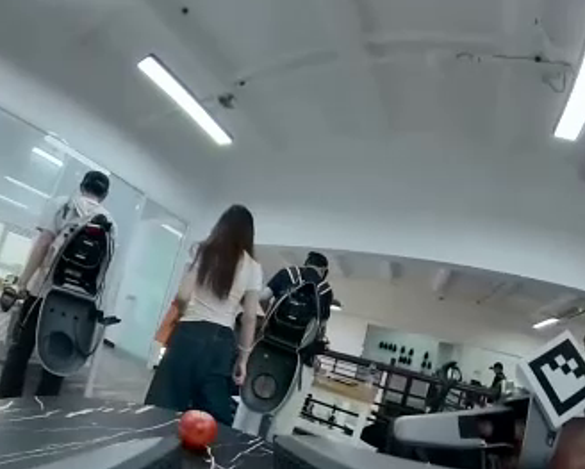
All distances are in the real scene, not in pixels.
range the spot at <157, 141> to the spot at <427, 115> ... 3.5 m
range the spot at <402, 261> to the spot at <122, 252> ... 3.5 m
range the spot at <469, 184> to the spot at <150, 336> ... 4.9 m
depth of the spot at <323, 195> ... 3.8 m
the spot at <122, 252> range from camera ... 3.0 m
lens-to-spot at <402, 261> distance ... 3.3 m
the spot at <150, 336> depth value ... 3.5 m
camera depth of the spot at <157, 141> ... 3.6 m
